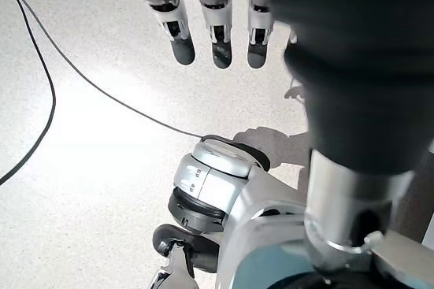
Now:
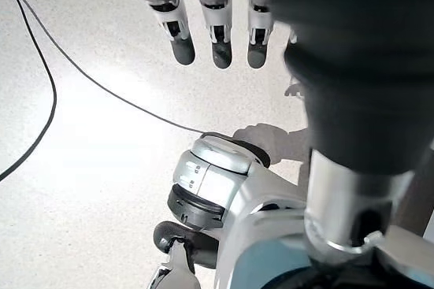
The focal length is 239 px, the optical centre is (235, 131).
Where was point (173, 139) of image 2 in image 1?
[173, 143]
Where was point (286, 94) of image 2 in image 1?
[286, 97]
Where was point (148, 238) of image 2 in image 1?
[147, 242]
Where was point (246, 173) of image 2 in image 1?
[246, 177]
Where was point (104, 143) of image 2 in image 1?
[104, 146]
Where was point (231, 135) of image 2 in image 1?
[231, 138]
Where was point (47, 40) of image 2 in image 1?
[48, 43]
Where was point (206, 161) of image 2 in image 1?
[207, 164]
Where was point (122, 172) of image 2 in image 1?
[122, 175]
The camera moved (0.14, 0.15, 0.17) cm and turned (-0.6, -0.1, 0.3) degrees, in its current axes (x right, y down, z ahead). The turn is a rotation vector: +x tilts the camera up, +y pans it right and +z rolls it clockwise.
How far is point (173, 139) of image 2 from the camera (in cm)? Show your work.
Same point in image 1: (173, 143)
Lens distortion: small
Without the rotation = (173, 143) rotated by (0.6, 0.1, -0.3) degrees = (174, 141)
Disparity in y = 141 - 139 = 2 px, too small to triangulate
Estimated depth ≈ 61.2 cm
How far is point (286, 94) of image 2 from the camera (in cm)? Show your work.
Same point in image 1: (286, 97)
Lens distortion: small
Without the rotation = (286, 97) rotated by (0.6, 0.1, -0.3) degrees = (286, 94)
Disparity in x = 286 - 286 = 0 px, too small to triangulate
Estimated depth ≈ 68.7 cm
